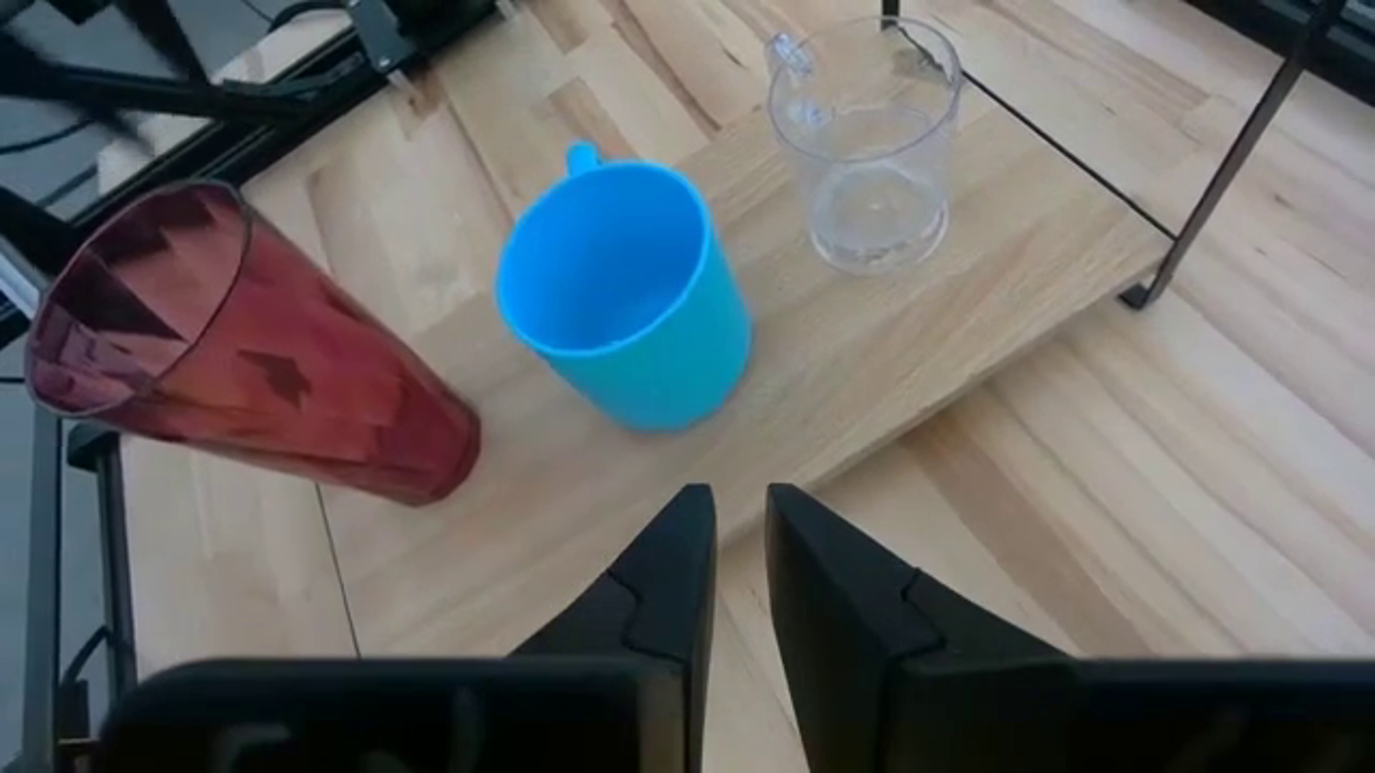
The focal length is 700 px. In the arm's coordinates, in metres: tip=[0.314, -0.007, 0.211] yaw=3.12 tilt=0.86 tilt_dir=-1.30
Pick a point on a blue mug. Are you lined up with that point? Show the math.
Blue mug: pixel (617, 293)
Going straight down, the gripper lands at: (872, 651)
Error right in the picture ≈ -0.097 m
Error up in the picture ≈ 0.158 m
Picture right, in the arm's axes = (cos(yaw), sin(yaw)) = (cos(3.12), sin(3.12)) = (-1.000, 0.022)
Picture up, in the arm's axes = (-sin(yaw), cos(yaw)) = (-0.022, -1.000)
Move = error right · picture right + error up · picture up = -0.097 · (-1.000, 0.022) + 0.158 · (-0.022, -1.000) = (0.094, -0.160) m
Target = tip + move = (0.314, -0.007) + (0.094, -0.160) = (0.408, -0.167) m
Distance to move = √(0.094² + (-0.160)²) = 0.186 m
Lined up (within 0.02 m)? 0.186 ≥ 0.02, so no
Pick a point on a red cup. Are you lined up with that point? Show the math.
Red cup: pixel (203, 344)
Going straight down, the gripper lands at: (872, 651)
Error right in the picture ≈ -0.182 m
Error up in the picture ≈ 0.076 m
Picture right, in the arm's axes = (cos(yaw), sin(yaw)) = (cos(3.12), sin(3.12)) = (-1.000, 0.022)
Picture up, in the arm's axes = (-sin(yaw), cos(yaw)) = (-0.022, -1.000)
Move = error right · picture right + error up · picture up = -0.182 · (-1.000, 0.022) + 0.076 · (-0.022, -1.000) = (0.180, -0.080) m
Target = tip + move = (0.314, -0.007) + (0.180, -0.080) = (0.494, -0.087) m
Distance to move = √(0.180² + (-0.080)²) = 0.197 m
Lined up (within 0.02 m)? 0.197 ≥ 0.02, so no
